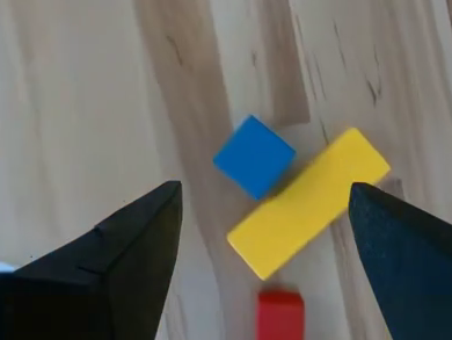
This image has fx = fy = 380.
<question>Which way, left or right, should you tell someone standing behind the camera and facing the same way to turn so the yellow bar is straight ahead?</question>
<answer>right</answer>
<question>Is it true that the yellow bar is anywhere but the right half of the image?</question>
<answer>no</answer>
<question>Which of the yellow bar or the red block at pixel x=279, y=312 survives longer if the picture is cropped upward from its bottom?</question>
<answer>the yellow bar</answer>
